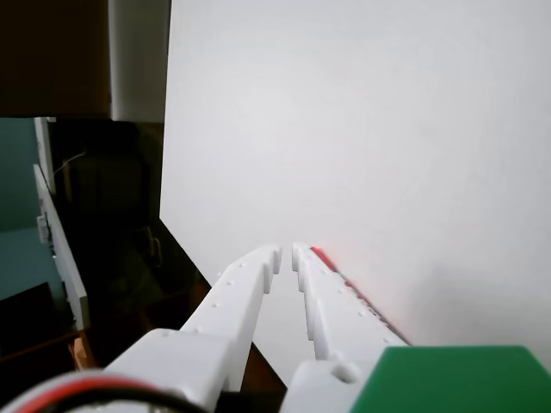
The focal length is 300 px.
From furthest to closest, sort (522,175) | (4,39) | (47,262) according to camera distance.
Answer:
(47,262) → (4,39) → (522,175)

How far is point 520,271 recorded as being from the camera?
0.402 feet

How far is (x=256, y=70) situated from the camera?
22.0 cm

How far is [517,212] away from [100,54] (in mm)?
924

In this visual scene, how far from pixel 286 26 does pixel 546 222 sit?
6.81 inches

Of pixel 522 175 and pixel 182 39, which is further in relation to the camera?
pixel 182 39

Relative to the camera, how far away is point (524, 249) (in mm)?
120

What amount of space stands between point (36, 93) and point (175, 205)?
616 millimetres

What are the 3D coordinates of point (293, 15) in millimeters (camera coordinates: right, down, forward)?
(12, -120, 184)

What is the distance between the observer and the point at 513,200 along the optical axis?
120mm

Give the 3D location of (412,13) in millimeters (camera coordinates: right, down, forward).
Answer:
(62, -88, 133)

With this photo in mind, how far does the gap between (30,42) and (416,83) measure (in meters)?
0.88

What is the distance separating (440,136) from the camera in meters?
0.14

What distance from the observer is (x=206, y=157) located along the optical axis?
0.30m

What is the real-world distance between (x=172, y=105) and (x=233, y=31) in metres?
0.14

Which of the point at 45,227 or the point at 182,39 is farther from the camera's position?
the point at 45,227

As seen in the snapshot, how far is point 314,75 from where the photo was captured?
0.593ft

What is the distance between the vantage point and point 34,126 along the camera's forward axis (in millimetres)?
4107

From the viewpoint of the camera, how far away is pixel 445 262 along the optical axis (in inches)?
5.70

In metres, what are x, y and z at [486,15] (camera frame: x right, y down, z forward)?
(0.082, -0.075, 0.113)

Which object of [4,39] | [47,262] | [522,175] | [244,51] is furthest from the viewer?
[47,262]

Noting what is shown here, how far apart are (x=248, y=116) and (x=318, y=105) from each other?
0.241 ft
